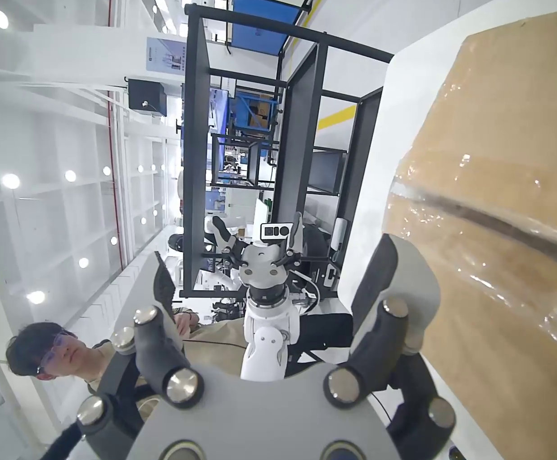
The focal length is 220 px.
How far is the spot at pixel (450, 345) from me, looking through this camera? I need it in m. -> Approximately 0.148 m
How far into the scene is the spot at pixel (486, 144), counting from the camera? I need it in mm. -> Approximately 130 mm
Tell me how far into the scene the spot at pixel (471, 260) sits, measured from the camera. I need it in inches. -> Approximately 5.4 in
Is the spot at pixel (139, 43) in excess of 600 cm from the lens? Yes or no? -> No
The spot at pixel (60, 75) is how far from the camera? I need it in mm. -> Approximately 2550 mm
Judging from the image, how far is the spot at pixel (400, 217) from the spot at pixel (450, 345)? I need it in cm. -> Approximately 10.8 cm
